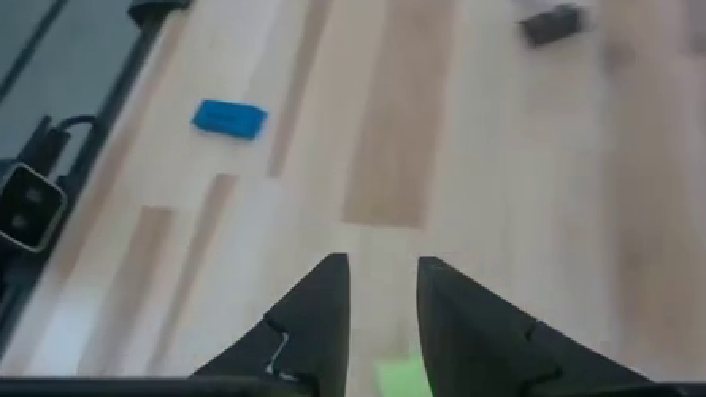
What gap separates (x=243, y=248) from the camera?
0.290 meters

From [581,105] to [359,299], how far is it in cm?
16.1

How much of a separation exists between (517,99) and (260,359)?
268 millimetres

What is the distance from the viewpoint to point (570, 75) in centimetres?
29.6

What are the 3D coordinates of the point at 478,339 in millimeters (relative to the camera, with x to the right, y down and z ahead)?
(17, 20, 73)

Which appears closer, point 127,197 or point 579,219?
point 579,219

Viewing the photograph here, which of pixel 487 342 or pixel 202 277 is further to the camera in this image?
pixel 202 277

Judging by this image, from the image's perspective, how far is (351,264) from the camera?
270mm

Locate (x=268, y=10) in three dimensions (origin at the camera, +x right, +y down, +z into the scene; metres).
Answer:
(-0.064, -0.143, 0.387)

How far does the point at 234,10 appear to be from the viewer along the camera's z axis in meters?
0.397

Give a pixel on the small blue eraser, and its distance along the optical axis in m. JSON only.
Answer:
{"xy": [229, 118], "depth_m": 0.333}

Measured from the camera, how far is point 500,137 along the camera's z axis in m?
0.287

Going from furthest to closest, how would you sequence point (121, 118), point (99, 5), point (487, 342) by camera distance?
point (99, 5), point (121, 118), point (487, 342)

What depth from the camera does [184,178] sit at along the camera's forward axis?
32.4 centimetres

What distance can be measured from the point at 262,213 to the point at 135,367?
10.6 centimetres

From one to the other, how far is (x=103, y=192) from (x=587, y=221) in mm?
290

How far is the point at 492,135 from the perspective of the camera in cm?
28.9

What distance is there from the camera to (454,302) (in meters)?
0.083
